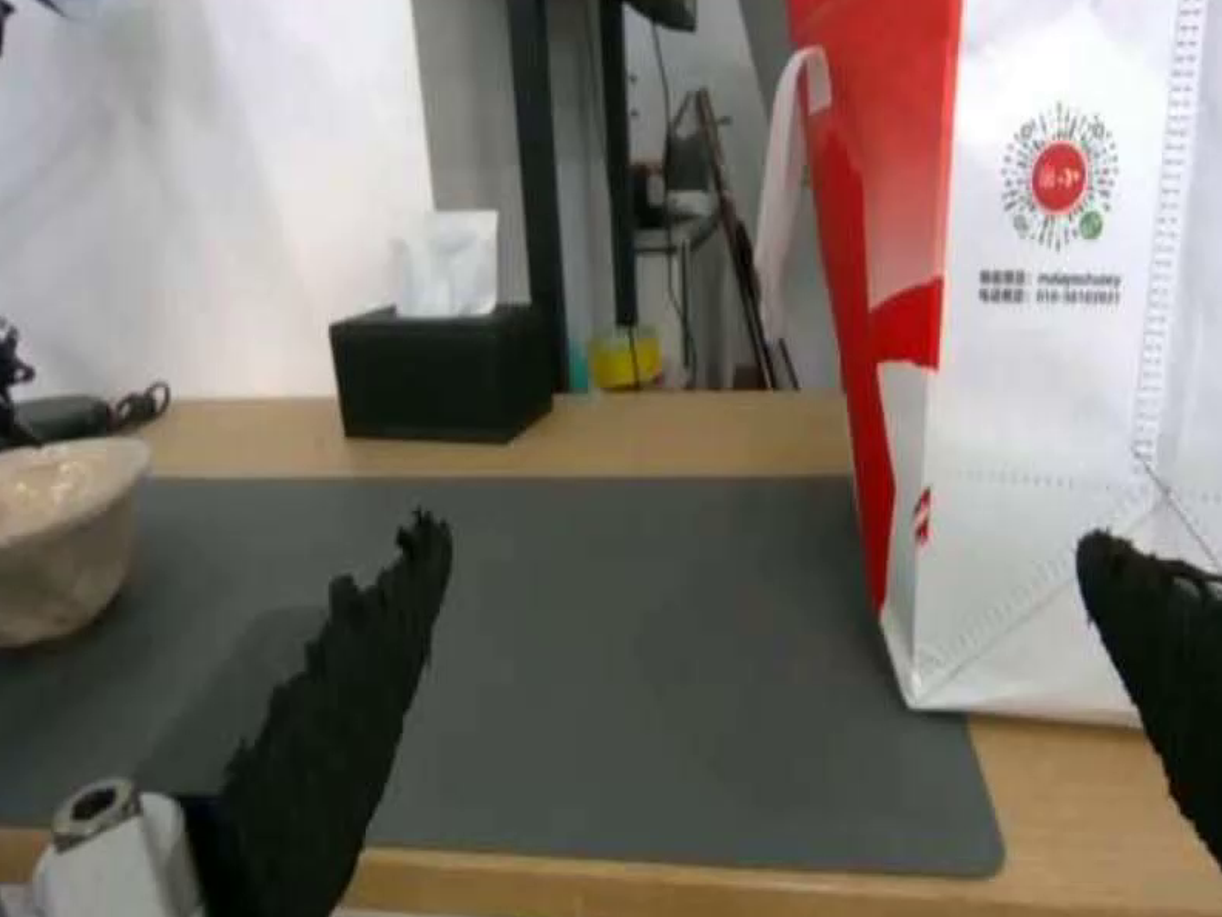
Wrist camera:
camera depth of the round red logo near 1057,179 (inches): 12.7
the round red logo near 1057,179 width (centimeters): 2.3
